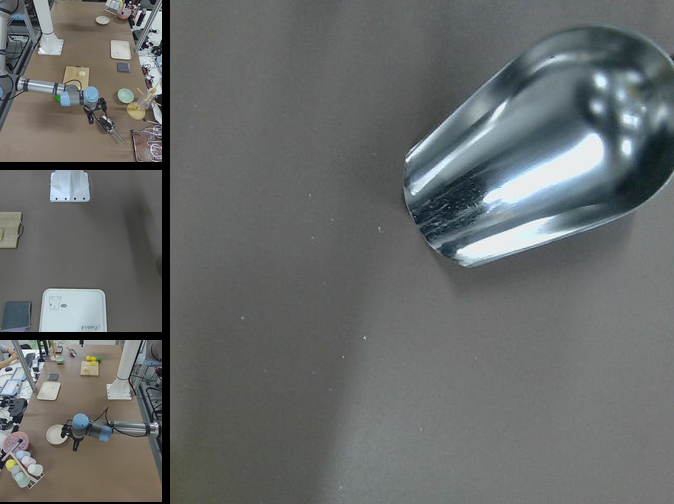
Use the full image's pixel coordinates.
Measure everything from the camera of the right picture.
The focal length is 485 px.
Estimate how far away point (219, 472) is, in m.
0.278
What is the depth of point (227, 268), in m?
0.278
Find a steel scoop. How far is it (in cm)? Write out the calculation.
Position in the image: (556, 146)
Edges: (556, 33), (617, 218)
Size in the image = sqrt((617 - 556)**2 + (218 - 33)**2) = 195 px
Real size ~ 9.7 cm
Distance = focal length * real size / size in the image = 485 * 9.7 / 195 = 24.1 cm
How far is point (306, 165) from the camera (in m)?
0.278
